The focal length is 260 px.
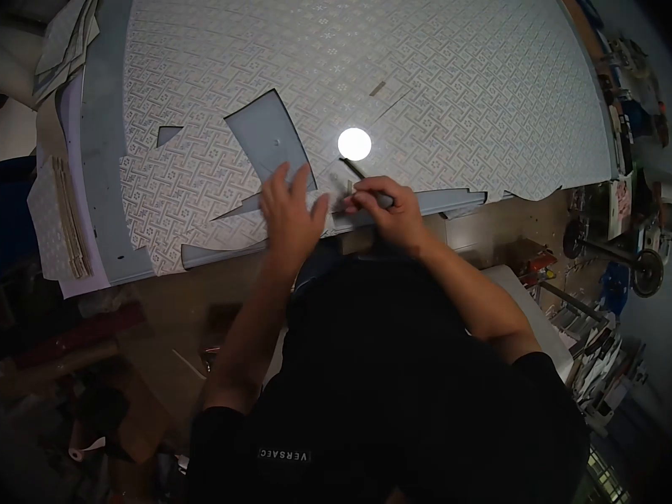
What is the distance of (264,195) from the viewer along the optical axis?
1.342ft

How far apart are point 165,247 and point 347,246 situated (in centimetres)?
96.2

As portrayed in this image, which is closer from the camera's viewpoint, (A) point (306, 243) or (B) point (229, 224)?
(A) point (306, 243)

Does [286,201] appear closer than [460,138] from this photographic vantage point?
Yes

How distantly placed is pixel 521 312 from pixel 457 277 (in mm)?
132

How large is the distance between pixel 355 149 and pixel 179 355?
1835mm

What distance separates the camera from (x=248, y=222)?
0.469m

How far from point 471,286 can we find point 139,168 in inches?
26.29

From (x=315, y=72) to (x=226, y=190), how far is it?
0.944 feet

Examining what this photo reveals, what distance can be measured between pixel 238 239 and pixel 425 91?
18.98 inches

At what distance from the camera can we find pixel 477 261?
4.719 ft

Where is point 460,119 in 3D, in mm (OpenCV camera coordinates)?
(268, -278, 450)

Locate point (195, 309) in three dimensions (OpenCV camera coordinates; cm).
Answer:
(-90.5, 37.8, 146.4)

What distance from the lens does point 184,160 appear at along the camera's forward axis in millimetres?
425

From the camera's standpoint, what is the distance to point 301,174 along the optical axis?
1.303 feet

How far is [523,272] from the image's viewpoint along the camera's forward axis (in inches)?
50.40

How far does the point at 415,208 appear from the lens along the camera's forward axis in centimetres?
35.9

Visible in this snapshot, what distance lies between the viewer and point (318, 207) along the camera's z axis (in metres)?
0.435

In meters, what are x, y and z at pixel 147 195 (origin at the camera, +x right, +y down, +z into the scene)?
(-0.397, -0.118, 0.430)

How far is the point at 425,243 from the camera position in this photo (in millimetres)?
370
